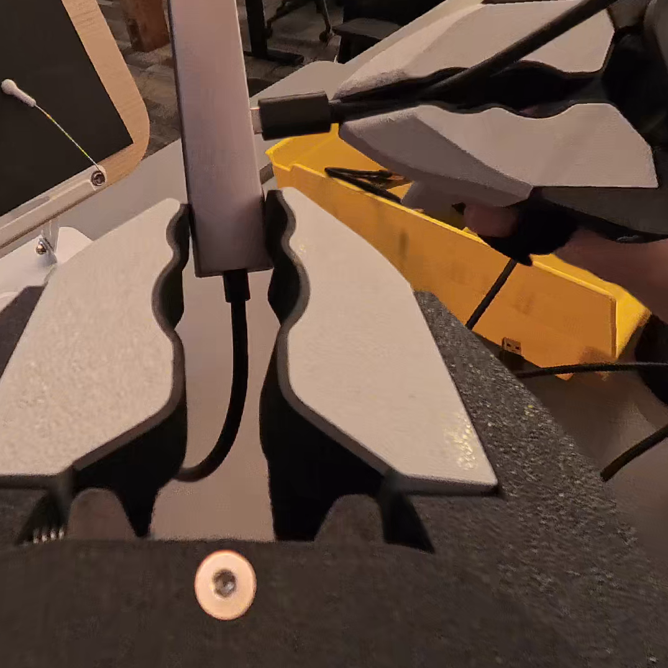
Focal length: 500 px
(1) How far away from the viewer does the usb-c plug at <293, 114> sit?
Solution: 13.9 cm.
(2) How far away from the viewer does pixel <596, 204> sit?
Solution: 15.7 cm.
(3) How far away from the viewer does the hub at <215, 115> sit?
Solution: 13.2 cm.
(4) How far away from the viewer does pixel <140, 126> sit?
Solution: 37.6 cm.
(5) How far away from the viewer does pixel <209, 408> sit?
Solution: 38.8 cm.
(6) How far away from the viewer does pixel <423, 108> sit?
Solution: 13.9 cm.
